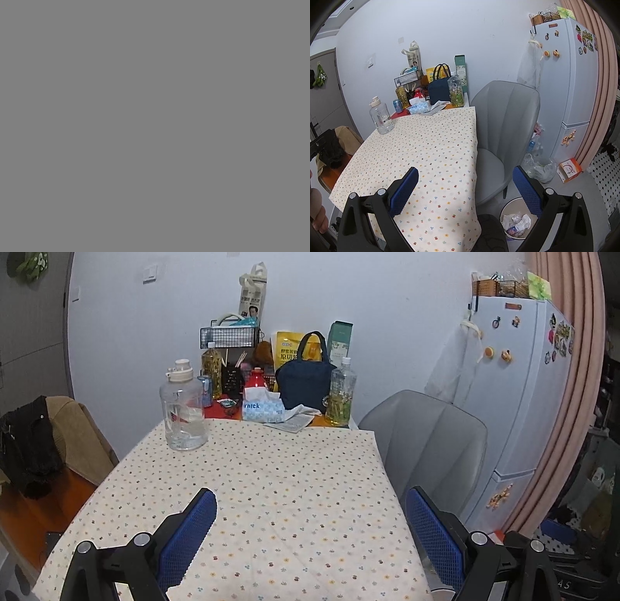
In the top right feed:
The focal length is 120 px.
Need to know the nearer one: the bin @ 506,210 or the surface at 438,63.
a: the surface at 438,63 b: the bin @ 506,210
b: the bin @ 506,210
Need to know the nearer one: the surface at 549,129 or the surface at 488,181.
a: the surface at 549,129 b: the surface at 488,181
b: the surface at 488,181
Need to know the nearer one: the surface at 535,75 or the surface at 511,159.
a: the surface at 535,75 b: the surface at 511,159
b: the surface at 511,159
